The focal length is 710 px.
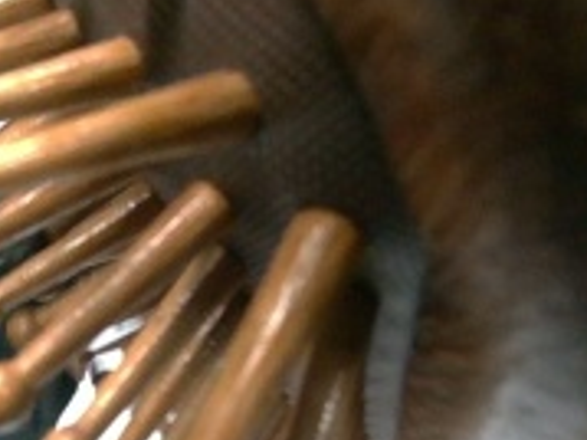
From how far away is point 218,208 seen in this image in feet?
0.224

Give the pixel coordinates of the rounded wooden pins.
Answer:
(67,261)

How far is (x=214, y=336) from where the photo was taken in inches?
2.93

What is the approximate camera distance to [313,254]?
0.067m

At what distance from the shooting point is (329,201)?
0.068 meters

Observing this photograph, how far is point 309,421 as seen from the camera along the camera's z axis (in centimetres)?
7.6

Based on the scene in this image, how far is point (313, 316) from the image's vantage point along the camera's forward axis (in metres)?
0.067
